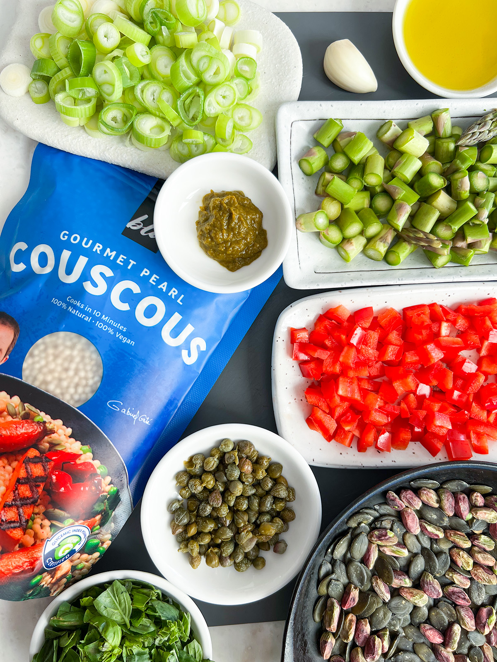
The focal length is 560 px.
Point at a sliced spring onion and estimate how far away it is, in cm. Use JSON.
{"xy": [75, 105], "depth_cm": 26.8}
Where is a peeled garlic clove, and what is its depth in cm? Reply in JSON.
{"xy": [348, 68], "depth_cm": 29.0}
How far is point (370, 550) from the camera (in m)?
0.267
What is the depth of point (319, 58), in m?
0.305
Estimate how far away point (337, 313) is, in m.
0.284
